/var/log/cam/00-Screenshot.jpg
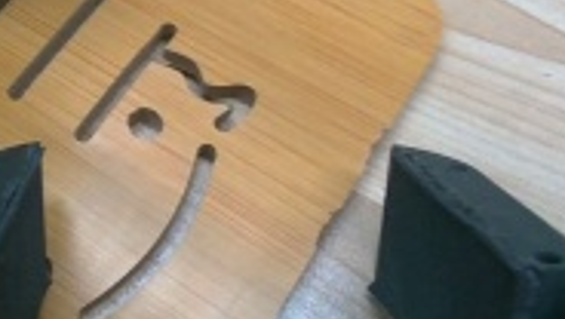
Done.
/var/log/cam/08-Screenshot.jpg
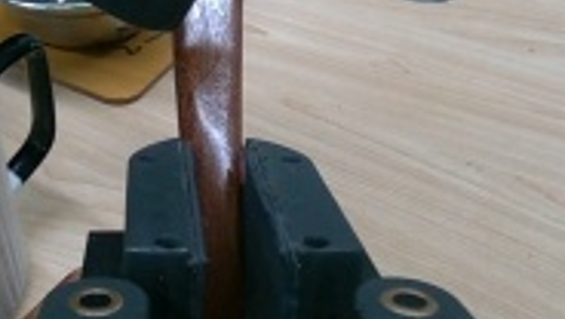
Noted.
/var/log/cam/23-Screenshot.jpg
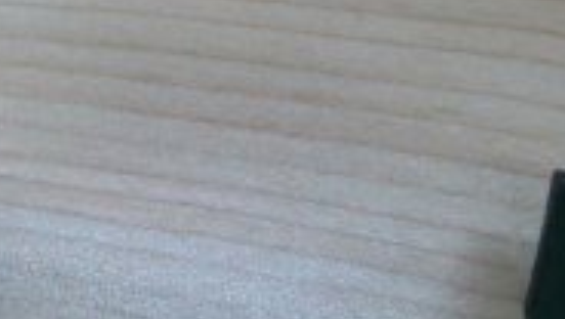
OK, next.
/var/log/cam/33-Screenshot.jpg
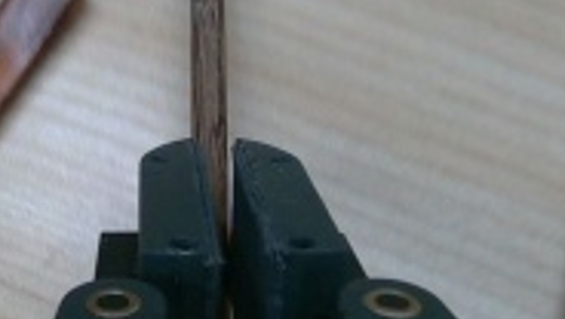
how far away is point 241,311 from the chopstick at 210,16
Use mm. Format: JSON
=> {"result_mm": 47}
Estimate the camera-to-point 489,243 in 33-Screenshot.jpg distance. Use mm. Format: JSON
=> {"result_mm": 130}
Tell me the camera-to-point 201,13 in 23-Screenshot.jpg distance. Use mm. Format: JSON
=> {"result_mm": 121}
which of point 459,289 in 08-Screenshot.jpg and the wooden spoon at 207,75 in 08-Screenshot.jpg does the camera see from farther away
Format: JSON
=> {"result": "point 459,289 in 08-Screenshot.jpg"}
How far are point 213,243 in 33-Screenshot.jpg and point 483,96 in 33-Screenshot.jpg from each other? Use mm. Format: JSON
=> {"result_mm": 83}
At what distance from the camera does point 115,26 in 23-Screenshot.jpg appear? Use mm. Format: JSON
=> {"result_mm": 117}
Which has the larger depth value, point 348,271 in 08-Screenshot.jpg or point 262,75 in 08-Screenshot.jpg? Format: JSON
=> {"result": "point 262,75 in 08-Screenshot.jpg"}
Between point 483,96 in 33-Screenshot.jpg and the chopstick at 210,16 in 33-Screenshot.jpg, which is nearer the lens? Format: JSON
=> {"result": "chopstick at 210,16 in 33-Screenshot.jpg"}
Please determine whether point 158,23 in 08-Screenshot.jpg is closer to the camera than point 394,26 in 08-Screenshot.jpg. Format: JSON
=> {"result": true}
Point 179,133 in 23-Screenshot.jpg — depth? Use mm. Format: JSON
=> {"result_mm": 110}
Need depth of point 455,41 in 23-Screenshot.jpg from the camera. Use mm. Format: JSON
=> {"result_mm": 127}
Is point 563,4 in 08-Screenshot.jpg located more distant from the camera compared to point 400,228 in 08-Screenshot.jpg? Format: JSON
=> {"result": true}
